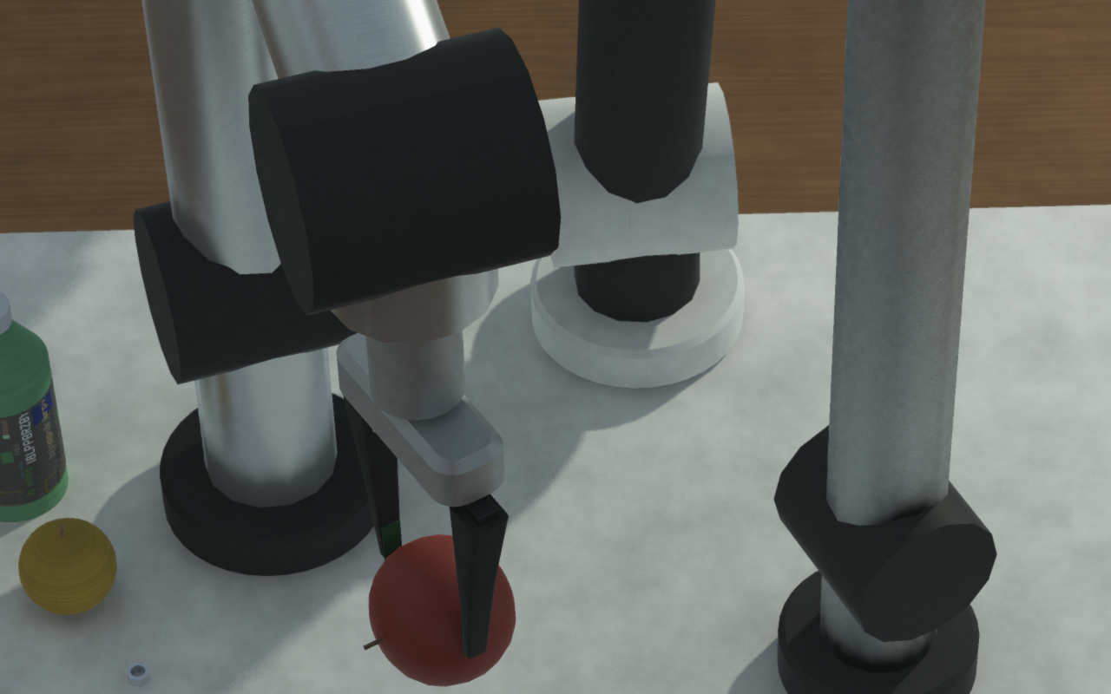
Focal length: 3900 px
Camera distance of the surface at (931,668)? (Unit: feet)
7.6 feet
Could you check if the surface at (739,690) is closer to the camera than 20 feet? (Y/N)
Y
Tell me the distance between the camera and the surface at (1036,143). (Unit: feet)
11.9 feet
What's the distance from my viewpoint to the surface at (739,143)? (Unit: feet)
11.9 feet
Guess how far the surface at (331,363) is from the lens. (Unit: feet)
8.4 feet
